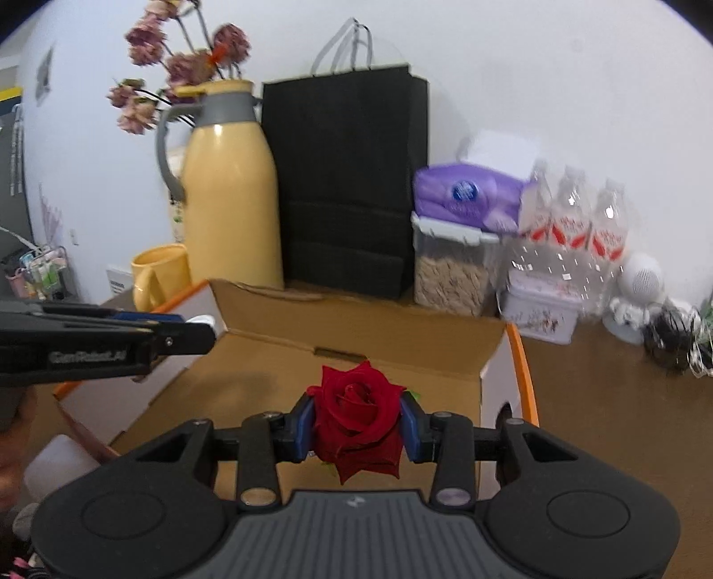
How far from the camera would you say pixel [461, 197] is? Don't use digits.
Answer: thirty-five centimetres
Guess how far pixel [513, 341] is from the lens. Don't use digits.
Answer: twenty-five centimetres
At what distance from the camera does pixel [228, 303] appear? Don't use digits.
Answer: thirty-six centimetres
